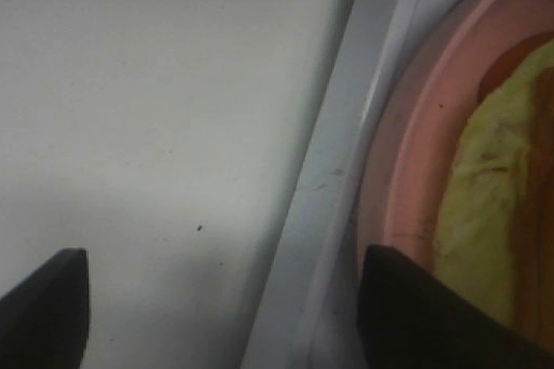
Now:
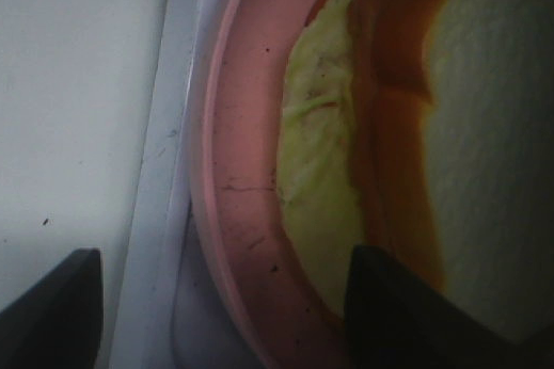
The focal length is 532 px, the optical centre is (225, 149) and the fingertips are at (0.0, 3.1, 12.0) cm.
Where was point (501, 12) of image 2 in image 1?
out of view
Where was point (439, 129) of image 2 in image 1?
out of view
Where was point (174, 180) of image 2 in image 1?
[334, 215]
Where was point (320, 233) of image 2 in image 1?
[469, 289]
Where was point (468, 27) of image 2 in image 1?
out of view
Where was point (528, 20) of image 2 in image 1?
out of view
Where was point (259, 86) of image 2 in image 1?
[428, 139]
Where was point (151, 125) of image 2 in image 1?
[309, 157]
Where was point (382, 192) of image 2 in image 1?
[542, 263]
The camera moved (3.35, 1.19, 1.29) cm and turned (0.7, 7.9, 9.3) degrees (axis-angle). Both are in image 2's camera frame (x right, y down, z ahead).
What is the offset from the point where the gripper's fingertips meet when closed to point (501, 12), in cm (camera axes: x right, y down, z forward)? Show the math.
In image 1: out of view, so can't triangulate
Estimated depth ≈ 18.0 cm
Right of the camera = (x - centre x) · depth / focal length = (501 - 225) · 18.0 / 532 = 9.3 cm
Down from the camera = (y - centre y) · depth / focal length = (12 - 149) · 18.0 / 532 = -4.6 cm
Offset = (right, down, depth) - fingertips = (9.3, -4.6, 18.0) - (0.0, 3.1, 12.0) = (9.3, -7.7, 6.0) cm
Between the fingers? no
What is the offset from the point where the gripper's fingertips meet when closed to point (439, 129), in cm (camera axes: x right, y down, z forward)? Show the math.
In image 1: out of view, so can't triangulate
Estimated depth ≈ 17.4 cm
Right of the camera = (x - centre x) · depth / focal length = (439 - 225) · 17.4 / 532 = 7.0 cm
Down from the camera = (y - centre y) · depth / focal length = (129 - 149) · 17.4 / 532 = -0.7 cm
Offset = (right, down, depth) - fingertips = (7.0, -0.7, 17.4) - (0.0, 3.1, 12.0) = (7.0, -3.8, 5.4) cm
Between the fingers? no
